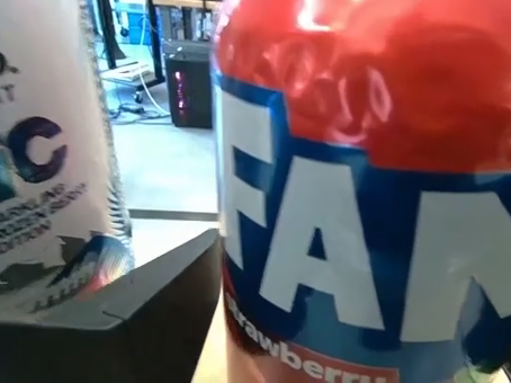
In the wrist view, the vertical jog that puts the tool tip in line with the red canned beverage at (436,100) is 1.9 inches up.
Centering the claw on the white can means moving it 2.6 inches left and 0.8 inches up.
